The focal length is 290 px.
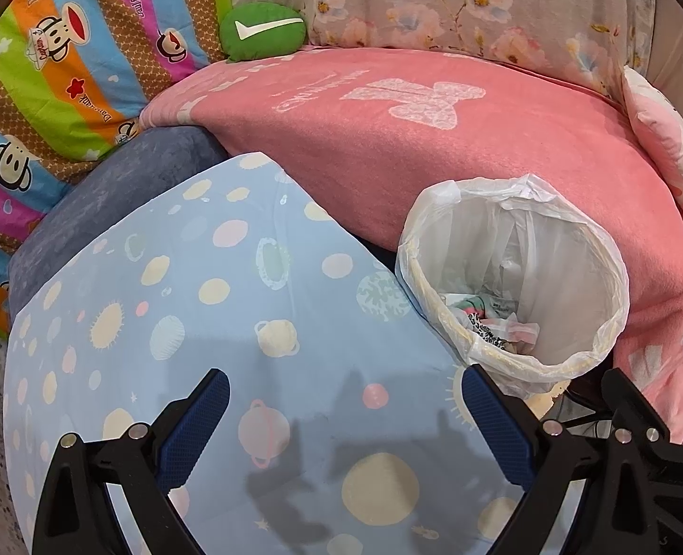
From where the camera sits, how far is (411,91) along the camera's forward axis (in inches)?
17.92

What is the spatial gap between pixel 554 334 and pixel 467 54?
897mm

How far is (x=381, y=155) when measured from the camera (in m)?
0.40

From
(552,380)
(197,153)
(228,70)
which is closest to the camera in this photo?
(552,380)

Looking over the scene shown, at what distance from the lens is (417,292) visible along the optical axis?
0.760ft

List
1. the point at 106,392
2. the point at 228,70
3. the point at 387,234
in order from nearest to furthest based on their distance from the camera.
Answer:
the point at 106,392
the point at 387,234
the point at 228,70

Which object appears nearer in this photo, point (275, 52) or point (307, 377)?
point (307, 377)

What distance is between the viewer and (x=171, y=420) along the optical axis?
70mm

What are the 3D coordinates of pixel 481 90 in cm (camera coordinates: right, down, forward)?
(28.8, -38.8, 46.0)

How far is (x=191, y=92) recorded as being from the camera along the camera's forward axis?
2.262 ft

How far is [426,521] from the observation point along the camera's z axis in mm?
137

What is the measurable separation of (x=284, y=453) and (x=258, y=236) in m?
0.22

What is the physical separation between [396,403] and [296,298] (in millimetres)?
125

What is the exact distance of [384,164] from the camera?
403 millimetres

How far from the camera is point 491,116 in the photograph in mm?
382

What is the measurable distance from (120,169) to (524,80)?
3.671 feet

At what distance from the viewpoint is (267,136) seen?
0.50m

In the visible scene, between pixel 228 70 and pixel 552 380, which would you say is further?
pixel 228 70

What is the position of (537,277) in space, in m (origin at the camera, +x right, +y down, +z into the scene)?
(0.273, -0.001, 0.339)

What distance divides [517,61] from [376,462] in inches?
41.26

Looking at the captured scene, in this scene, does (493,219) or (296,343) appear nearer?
(296,343)

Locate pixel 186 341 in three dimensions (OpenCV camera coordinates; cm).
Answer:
(-14.4, 5.9, 23.9)

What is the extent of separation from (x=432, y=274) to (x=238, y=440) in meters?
0.31
